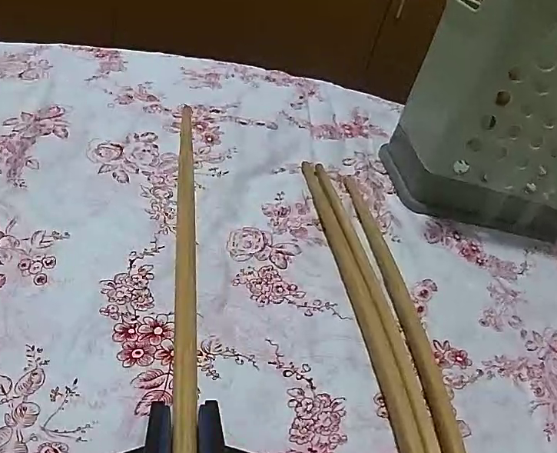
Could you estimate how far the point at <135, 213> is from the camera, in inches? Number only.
7.2

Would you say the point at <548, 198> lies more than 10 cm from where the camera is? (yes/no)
yes

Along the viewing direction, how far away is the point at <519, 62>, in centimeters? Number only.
18.9

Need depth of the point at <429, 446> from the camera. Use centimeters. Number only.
13.9

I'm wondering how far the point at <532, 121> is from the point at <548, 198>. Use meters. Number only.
0.063

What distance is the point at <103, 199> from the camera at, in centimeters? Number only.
18.4

